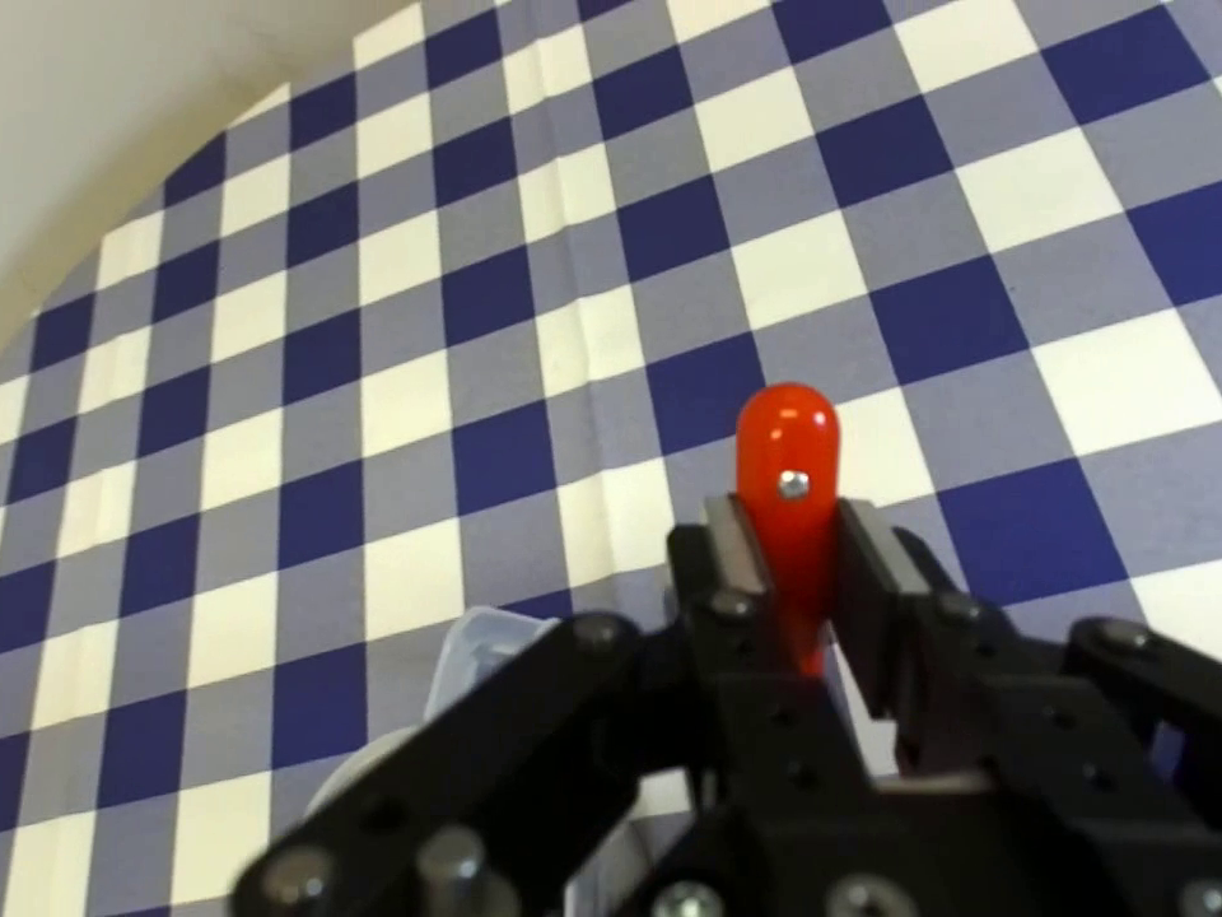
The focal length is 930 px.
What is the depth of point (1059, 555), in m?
0.285
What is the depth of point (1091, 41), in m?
0.356
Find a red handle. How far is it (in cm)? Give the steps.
Location: (786, 422)
Edge pixels: (752, 527), (834, 530)
Span in pixels = √((834 - 752)² + (530 - 527)²) = 82 px
Actual span ≈ 1.4 cm
Distance from the camera = focal length × actual span / span in pixels = 930 × 1.4 / 82 = 15.9 cm
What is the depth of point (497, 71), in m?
0.482
